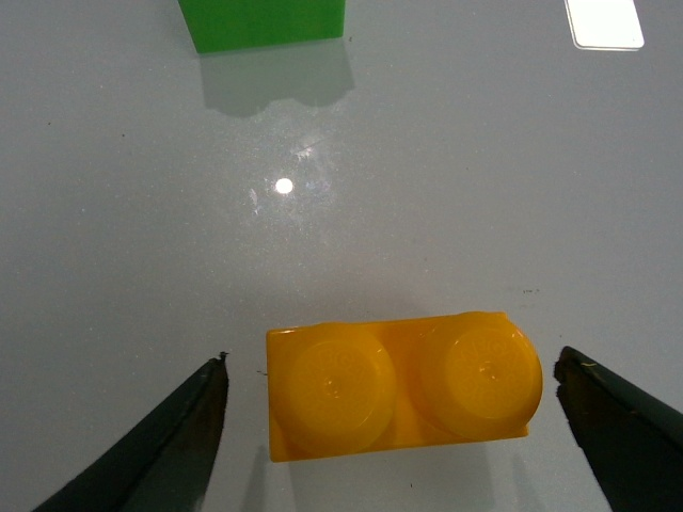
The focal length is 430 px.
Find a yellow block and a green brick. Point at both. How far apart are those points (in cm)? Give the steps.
Yellow block: at (356, 388), depth: about 8.6 cm
Green brick: at (221, 26), depth: about 16.7 cm
Gap across the image: about 12.9 cm
Depth gap = 16.7 - 8.6 = 8.1 cm
Total distance = sqrt(gap across the image^2 + depth gap^2) = sqrt(12.9^2 + 8.1^2) = 15.2 cm
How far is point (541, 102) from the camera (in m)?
0.185
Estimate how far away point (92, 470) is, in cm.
6.6
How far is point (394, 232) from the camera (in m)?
0.161
